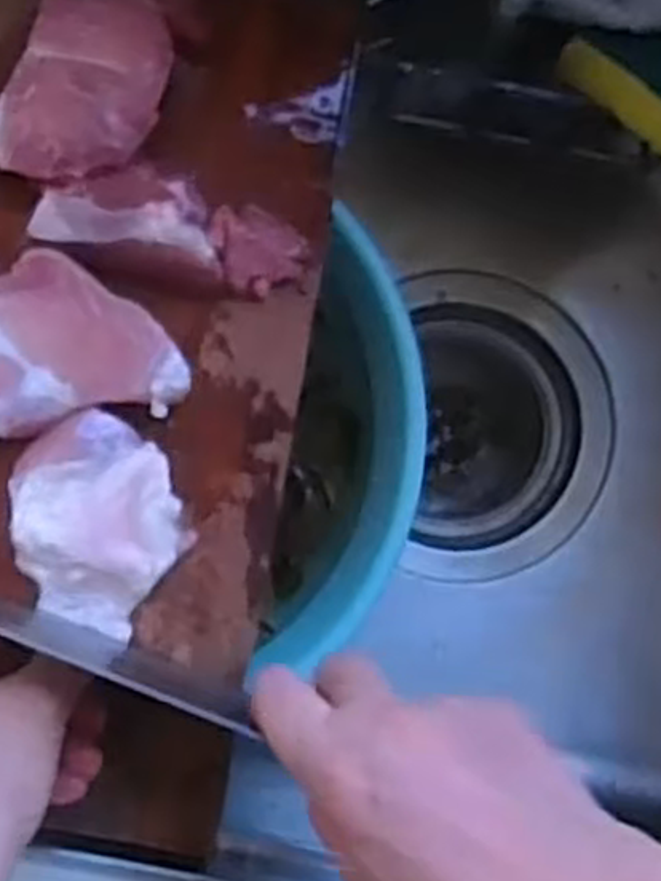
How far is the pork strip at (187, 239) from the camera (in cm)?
49.5
